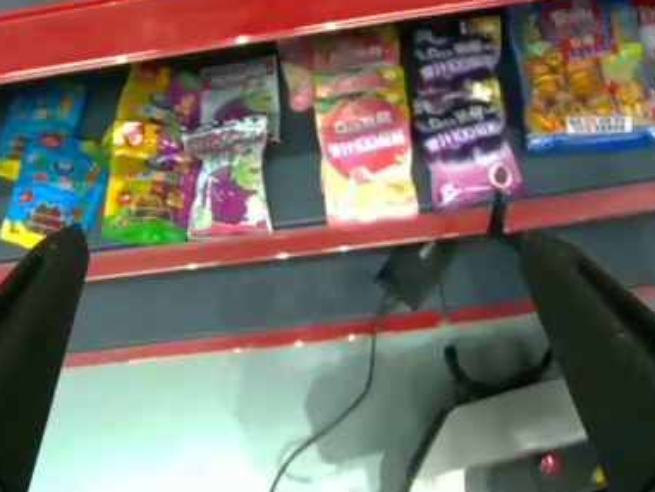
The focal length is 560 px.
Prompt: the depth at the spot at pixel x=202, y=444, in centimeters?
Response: Somewhere near 109.9 centimeters.

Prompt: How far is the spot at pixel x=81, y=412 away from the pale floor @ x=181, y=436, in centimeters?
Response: Looks like 21.7 centimeters.

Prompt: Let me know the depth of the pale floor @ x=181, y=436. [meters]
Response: It's roughly 1.101 meters from the lens.

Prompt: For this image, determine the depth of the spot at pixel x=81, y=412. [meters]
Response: Looks like 1.104 meters.

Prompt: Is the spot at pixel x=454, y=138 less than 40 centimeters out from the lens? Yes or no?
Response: no

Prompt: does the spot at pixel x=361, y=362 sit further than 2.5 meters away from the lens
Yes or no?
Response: no

